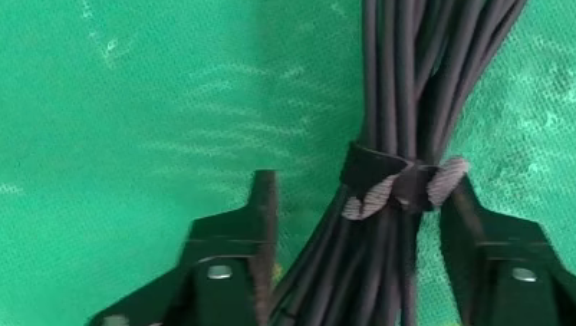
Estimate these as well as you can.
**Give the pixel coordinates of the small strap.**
(402, 184)

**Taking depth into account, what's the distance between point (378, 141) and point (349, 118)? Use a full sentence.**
The distance separating point (378, 141) and point (349, 118) is roughly 0.8in.

